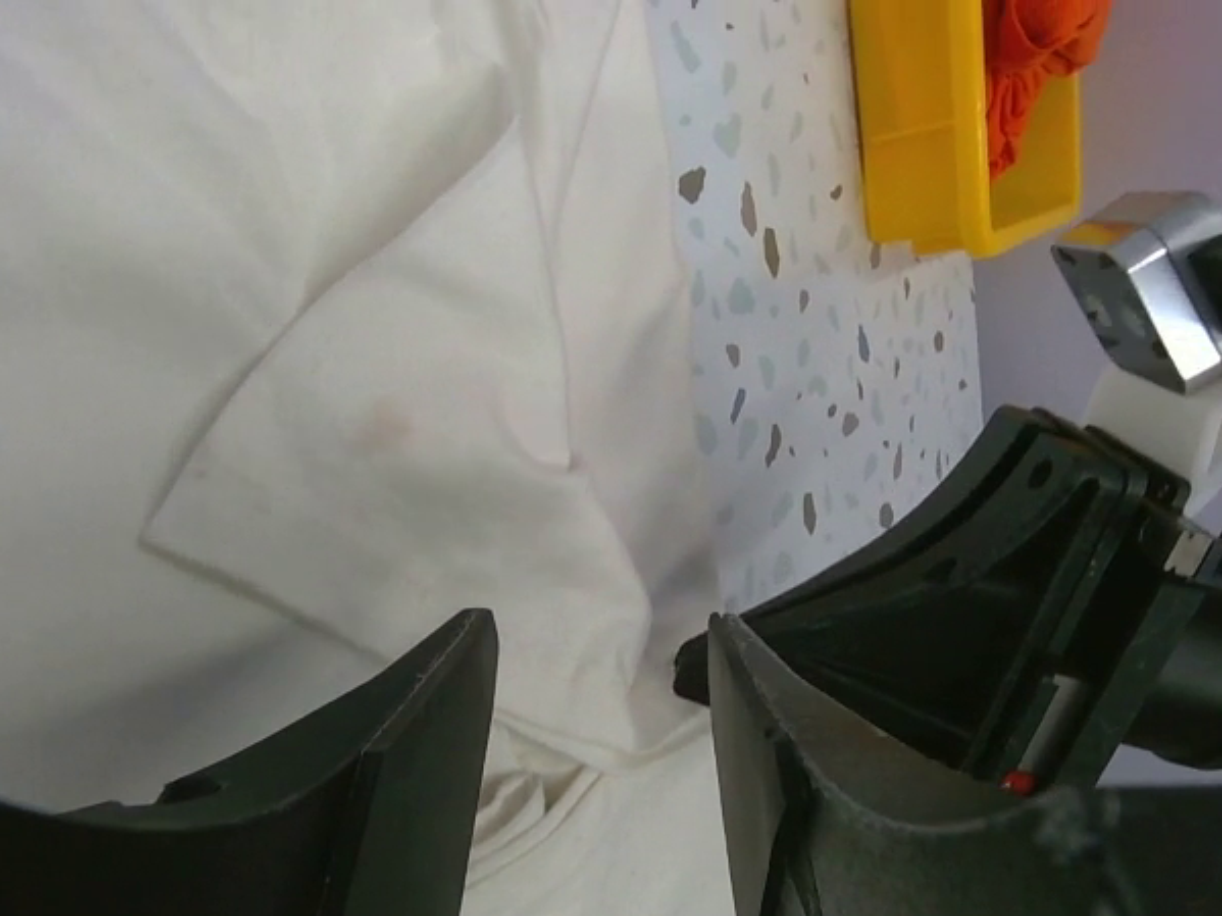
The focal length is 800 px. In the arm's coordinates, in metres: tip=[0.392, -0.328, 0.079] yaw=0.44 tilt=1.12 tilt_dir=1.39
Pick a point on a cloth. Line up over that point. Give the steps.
Cloth: at (1035, 39)
Where the gripper would land: (384, 593)
Offset right in the picture ≈ 0.308 m
Offset up in the picture ≈ 0.242 m
Picture right, in the arm's axes = (cos(yaw), sin(yaw)) = (cos(0.44), sin(0.44)) = (0.905, 0.426)
Picture up, in the arm's axes = (-sin(yaw), cos(yaw)) = (-0.426, 0.905)
Move = offset right × picture right + offset up × picture up = 0.308 × (0.905, 0.426) + 0.242 × (-0.426, 0.905) = (0.176, 0.350) m
Goal = tip + move = (0.392, -0.328) + (0.176, 0.350) = (0.568, 0.022) m
Length of the move = √(0.176² + 0.350²) = 0.392 m
Lined up before moving (within 0.02 m)? 0.392 ≥ 0.02, so no
